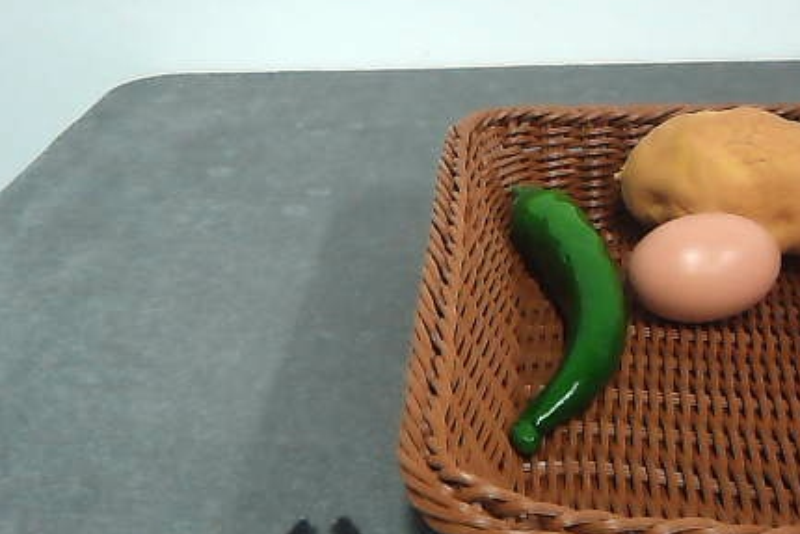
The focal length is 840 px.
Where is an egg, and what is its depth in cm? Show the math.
Location: (702, 267)
Edges: (632, 285), (779, 248)
Span in the image = √((779 - 632)² + (285 - 248)²) = 152 px
Physical span ≈ 5.7 cm
Depth = focal length · physical span / span in the image = 840 · 5.7 / 152 = 31.5 cm
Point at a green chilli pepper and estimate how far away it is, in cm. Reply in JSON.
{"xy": [560, 246], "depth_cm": 35.3}
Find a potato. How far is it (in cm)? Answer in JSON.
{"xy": [760, 164], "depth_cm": 35.1}
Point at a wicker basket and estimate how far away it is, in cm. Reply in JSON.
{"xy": [722, 497], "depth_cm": 27.1}
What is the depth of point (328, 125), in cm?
61.7
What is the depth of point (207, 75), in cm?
74.3
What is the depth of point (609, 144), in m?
0.42
